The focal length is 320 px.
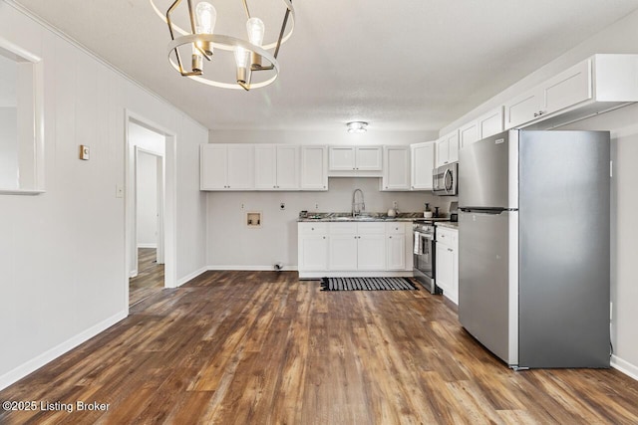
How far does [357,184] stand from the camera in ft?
18.5

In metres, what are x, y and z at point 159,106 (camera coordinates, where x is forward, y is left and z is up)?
(3.90, 1.98, 1.31)

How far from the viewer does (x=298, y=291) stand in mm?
4250

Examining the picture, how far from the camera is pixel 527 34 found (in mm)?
2402

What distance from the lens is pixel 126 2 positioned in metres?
2.07

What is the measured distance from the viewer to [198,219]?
5.25 metres

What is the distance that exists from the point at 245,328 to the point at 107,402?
48.3 inches

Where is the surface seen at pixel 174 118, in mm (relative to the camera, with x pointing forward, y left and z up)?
(4348, 1987, 1292)

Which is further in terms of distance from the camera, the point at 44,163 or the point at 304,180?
the point at 304,180

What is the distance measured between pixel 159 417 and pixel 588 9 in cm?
362

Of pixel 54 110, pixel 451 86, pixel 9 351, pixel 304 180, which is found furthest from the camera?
pixel 304 180

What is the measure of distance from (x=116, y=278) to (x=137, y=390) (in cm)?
150

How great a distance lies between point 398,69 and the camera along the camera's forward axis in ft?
9.98

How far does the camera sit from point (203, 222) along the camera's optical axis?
549 centimetres

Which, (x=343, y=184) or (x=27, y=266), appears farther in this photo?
(x=343, y=184)

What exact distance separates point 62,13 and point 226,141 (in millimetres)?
3434

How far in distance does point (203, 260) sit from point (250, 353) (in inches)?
133

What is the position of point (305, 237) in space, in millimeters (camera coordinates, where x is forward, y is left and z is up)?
(4945, 211, -391)

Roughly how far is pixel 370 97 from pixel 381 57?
103cm

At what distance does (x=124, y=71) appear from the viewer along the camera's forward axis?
10.2ft

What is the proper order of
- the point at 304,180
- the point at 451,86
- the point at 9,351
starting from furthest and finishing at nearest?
1. the point at 304,180
2. the point at 451,86
3. the point at 9,351

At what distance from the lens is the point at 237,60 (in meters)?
1.61
